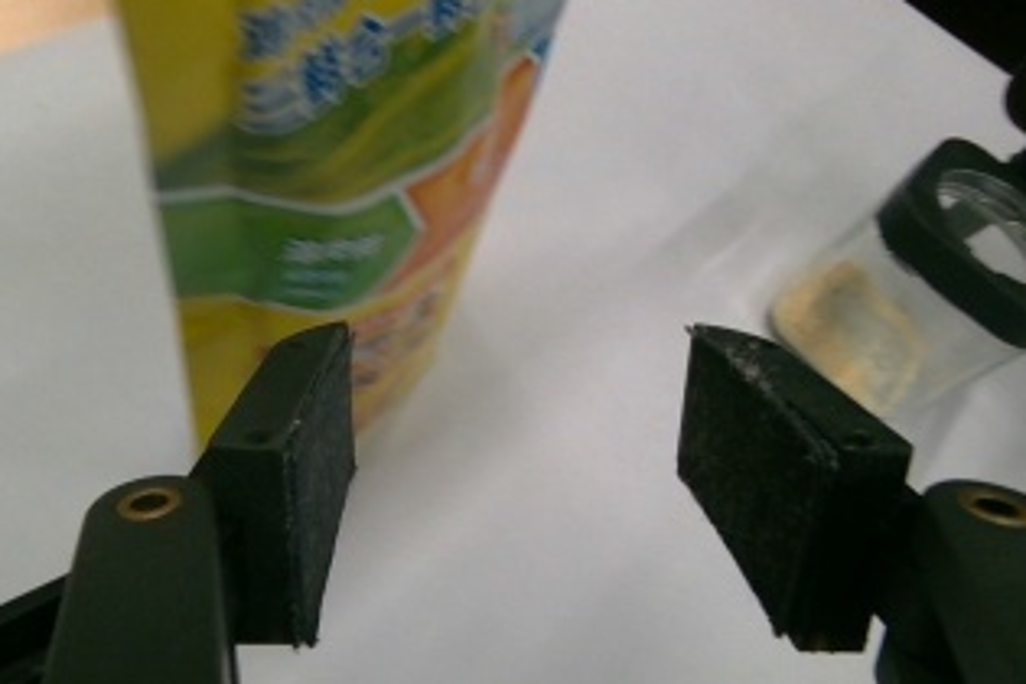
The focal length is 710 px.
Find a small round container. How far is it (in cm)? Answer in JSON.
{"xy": [955, 278], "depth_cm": 24.3}
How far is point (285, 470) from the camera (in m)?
0.073
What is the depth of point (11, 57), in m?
0.276
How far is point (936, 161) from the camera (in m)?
0.265
